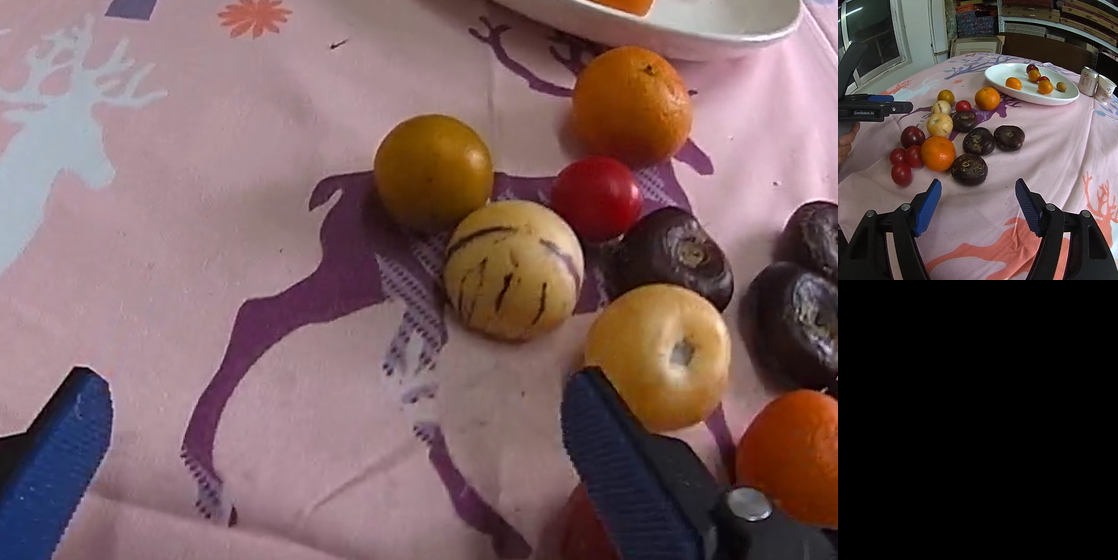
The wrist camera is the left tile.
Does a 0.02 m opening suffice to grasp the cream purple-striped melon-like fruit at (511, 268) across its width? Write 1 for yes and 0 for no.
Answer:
0
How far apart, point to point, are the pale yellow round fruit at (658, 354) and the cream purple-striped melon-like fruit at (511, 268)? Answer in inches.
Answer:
Around 1.8 in
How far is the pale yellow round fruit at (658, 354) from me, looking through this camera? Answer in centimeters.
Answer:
Around 14.2 cm
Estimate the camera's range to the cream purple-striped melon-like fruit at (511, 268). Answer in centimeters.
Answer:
Around 16.1 cm
